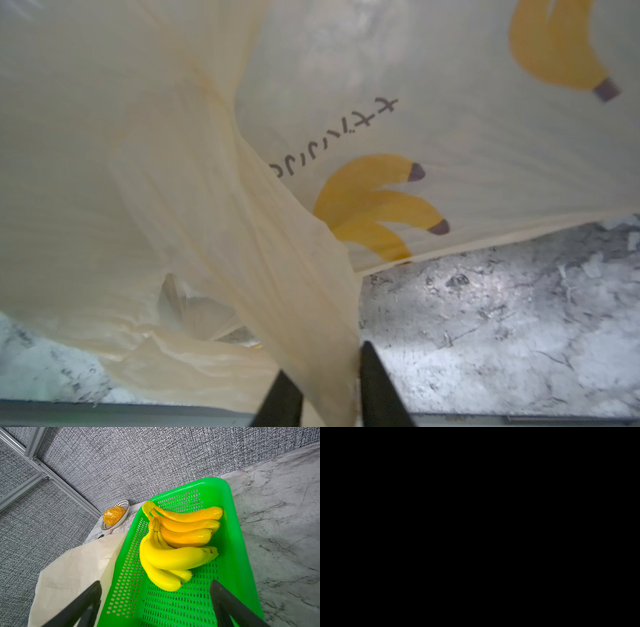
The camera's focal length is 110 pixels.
From the fingertips, the distance to the green tray at (242, 548) comes to 142 mm.
